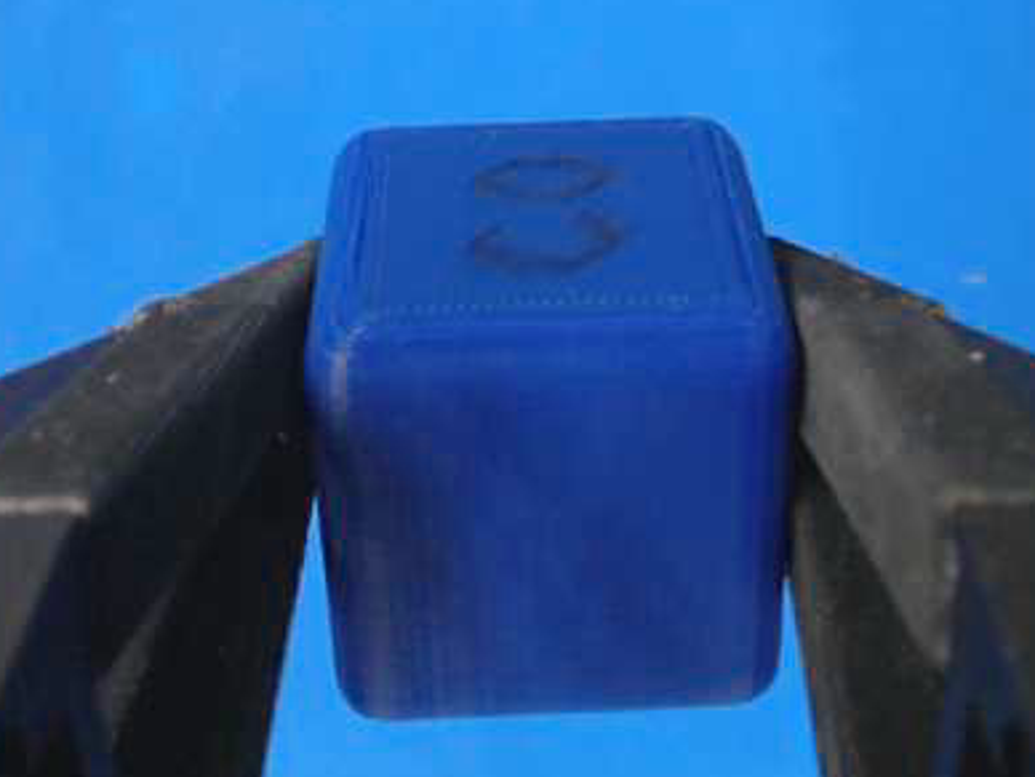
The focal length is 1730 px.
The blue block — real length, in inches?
The longest side of the blue block is approximately 1.9 in.
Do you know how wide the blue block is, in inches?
The blue block is roughly 1.3 in across.
